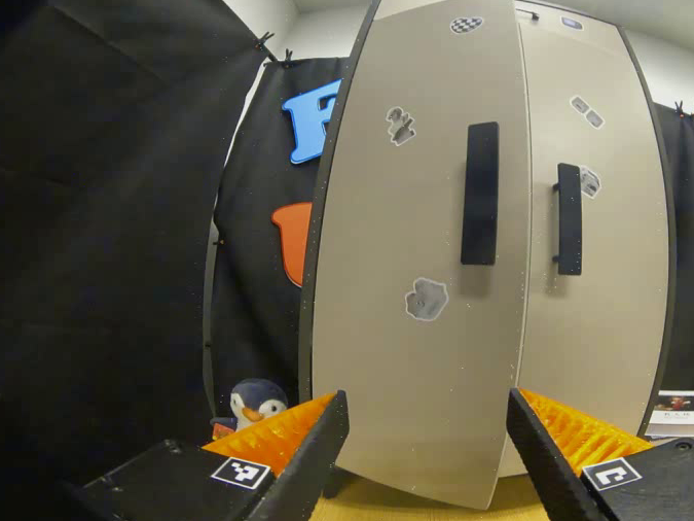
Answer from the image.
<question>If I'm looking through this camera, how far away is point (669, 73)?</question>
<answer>About 70.3 centimetres</answer>
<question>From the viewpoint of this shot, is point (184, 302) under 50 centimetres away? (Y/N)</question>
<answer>N</answer>
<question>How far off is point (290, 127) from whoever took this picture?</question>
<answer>About 90.2 centimetres</answer>
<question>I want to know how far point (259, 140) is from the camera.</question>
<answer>About 90.9 centimetres</answer>
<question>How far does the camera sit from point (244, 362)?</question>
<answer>About 86.4 centimetres</answer>
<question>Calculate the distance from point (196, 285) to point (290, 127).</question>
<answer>About 57.3 centimetres</answer>
